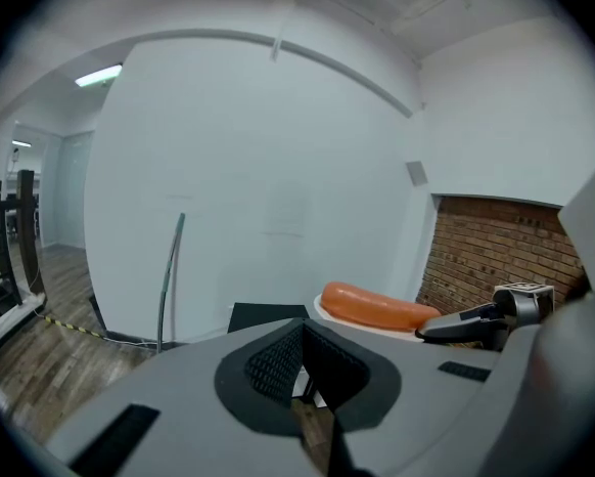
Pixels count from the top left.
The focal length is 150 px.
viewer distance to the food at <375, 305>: 17.3 cm
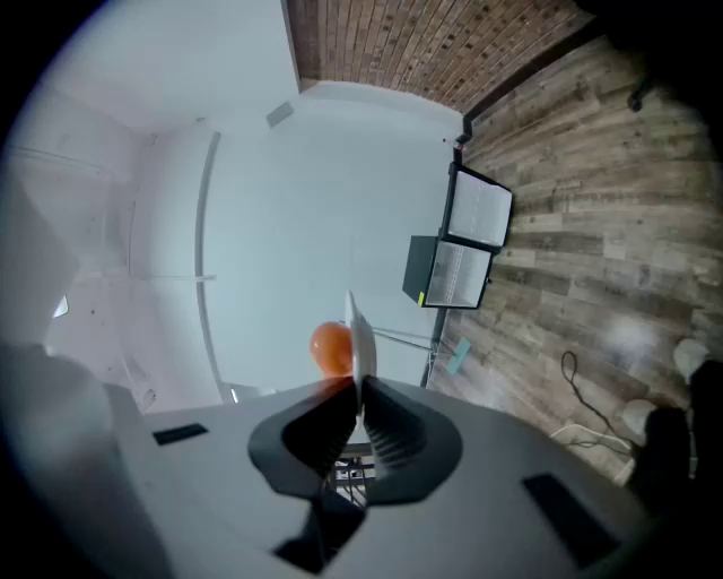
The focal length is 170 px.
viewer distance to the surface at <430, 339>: 145.8 cm
